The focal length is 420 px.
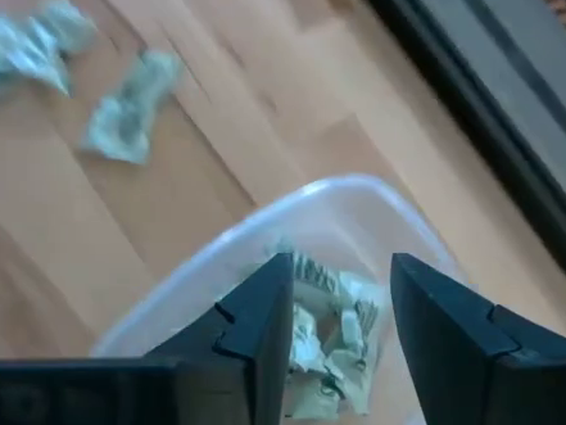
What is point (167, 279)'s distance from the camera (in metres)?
0.19

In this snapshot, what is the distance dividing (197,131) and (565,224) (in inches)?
8.09

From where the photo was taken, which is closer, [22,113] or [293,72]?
[22,113]

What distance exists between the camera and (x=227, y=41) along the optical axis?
0.723ft

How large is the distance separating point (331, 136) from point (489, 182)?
0.10m

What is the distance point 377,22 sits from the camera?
0.24 metres

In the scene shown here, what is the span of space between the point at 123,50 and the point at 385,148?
0.465 ft

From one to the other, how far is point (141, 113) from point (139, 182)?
3.2 centimetres

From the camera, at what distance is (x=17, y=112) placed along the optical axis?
0.630 ft

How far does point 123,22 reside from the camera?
0.694ft

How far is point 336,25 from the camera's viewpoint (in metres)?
0.24

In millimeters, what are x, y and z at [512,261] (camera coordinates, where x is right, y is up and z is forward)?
(128, -27, 224)

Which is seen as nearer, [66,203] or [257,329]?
[257,329]

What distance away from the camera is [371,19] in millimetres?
242

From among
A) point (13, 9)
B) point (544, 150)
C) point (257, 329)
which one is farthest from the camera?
point (544, 150)

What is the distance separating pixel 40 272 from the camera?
17.9cm

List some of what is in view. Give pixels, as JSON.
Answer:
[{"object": "clear bin", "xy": [403, 233]}]

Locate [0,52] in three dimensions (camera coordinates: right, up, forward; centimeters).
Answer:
(-12.4, 7.1, 18.9)
